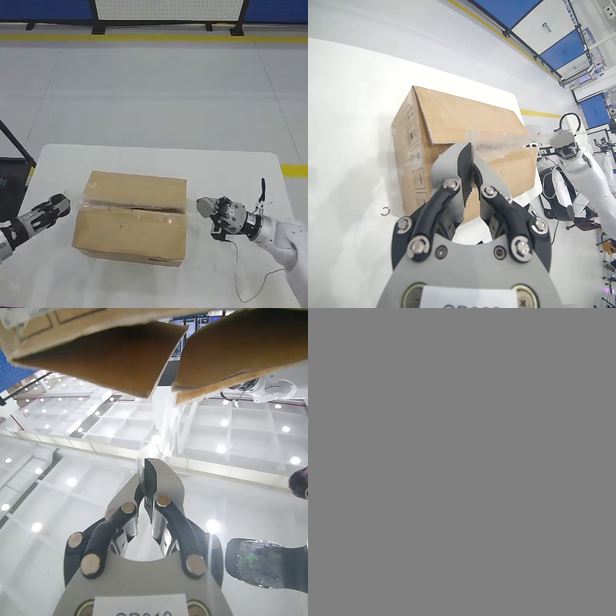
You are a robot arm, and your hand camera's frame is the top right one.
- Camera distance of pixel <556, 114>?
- 3.413 meters
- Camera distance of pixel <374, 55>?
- 0.368 meters
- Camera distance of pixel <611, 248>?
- 2.888 meters
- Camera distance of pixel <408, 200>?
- 0.288 meters
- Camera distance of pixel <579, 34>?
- 2.801 meters
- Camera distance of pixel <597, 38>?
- 3.466 meters
